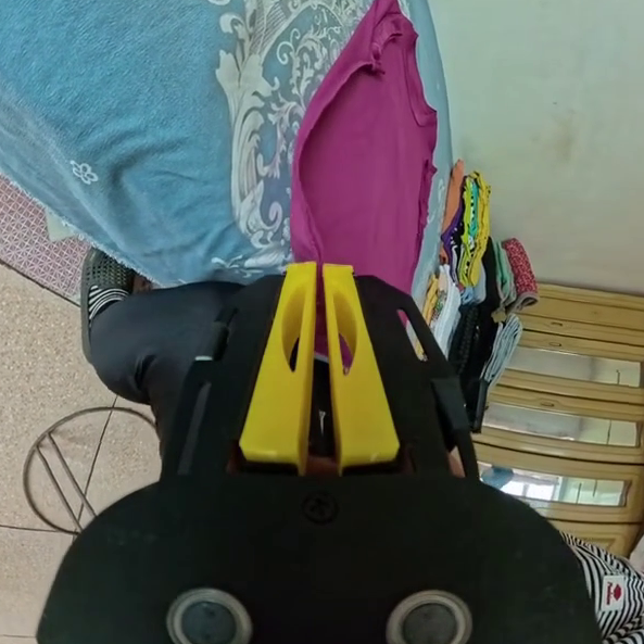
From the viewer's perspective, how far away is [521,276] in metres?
1.688

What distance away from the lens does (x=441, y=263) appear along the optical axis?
4.476ft

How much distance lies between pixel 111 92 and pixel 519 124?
1.622m

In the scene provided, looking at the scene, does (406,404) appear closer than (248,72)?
Yes

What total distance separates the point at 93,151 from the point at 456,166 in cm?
161.8

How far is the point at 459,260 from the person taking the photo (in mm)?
1376

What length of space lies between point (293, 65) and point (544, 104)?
4.493 ft

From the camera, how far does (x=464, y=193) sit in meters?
1.357

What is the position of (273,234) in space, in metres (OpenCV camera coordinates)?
(-0.051, -0.091, 0.305)

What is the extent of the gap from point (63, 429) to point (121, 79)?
3.182 ft

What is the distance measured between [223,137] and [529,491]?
2.691 meters

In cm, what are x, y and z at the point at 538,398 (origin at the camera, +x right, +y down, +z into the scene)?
(162.2, 62.5, 196.2)

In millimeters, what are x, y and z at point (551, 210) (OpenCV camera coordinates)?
(1413, -631, 1472)

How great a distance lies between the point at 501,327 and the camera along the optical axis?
1.574 metres

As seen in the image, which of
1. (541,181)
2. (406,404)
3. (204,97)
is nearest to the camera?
(406,404)

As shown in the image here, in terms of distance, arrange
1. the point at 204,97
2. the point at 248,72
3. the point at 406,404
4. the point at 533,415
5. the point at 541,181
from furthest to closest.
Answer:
the point at 533,415 > the point at 541,181 > the point at 248,72 > the point at 204,97 > the point at 406,404

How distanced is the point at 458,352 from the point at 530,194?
1.019 m

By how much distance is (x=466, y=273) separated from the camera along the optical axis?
1.454 m

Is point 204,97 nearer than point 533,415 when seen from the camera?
Yes

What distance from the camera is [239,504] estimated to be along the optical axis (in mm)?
52

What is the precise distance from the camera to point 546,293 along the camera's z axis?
212.1 centimetres

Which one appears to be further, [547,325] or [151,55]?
[547,325]

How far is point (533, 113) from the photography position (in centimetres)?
97.5
